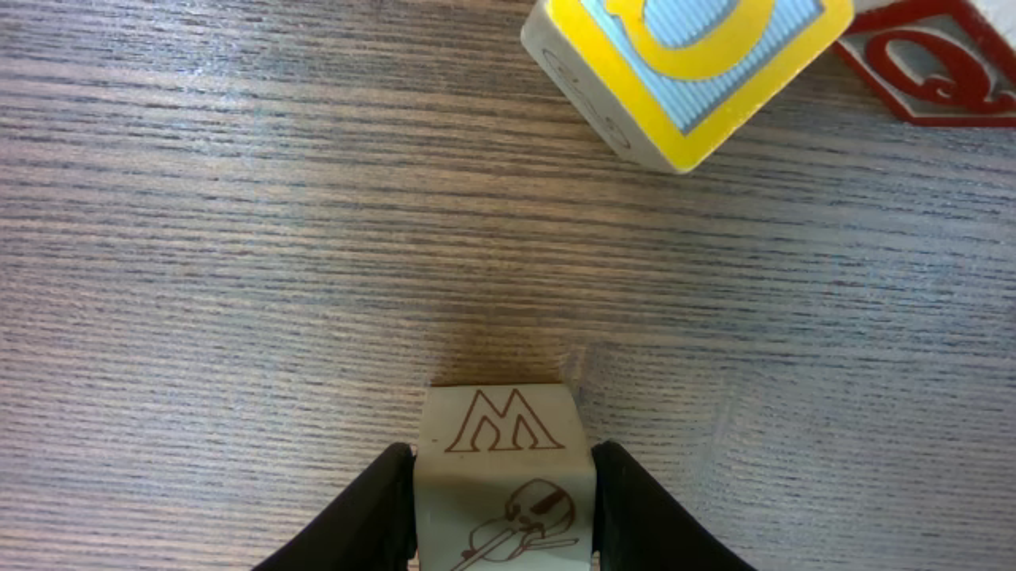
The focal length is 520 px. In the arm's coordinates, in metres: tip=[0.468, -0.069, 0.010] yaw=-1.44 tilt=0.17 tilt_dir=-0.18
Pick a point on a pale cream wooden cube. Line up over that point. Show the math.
Pale cream wooden cube: pixel (505, 470)
Where the gripper would land: (504, 468)
Gap right in the image ≈ 0.000 m
Gap up in the image ≈ 0.008 m
Image right, in the arm's axes = (cos(yaw), sin(yaw)) = (cos(-1.44), sin(-1.44)) = (0.130, -0.991)
Image up, in the arm's axes = (-sin(yaw), cos(yaw)) = (0.991, 0.130)
Move = gap right × image right + gap up × image up = 0.000 × (0.130, -0.991) + 0.008 × (0.991, 0.130) = (0.008, 0.001) m
Target = tip + move = (0.468, -0.069) + (0.008, 0.001) = (0.476, -0.068) m
Distance to move = √(0.008² + 0.001²) = 0.008 m
Lined up before moving (within 0.02 m)? 0.008 < 0.02, so yes
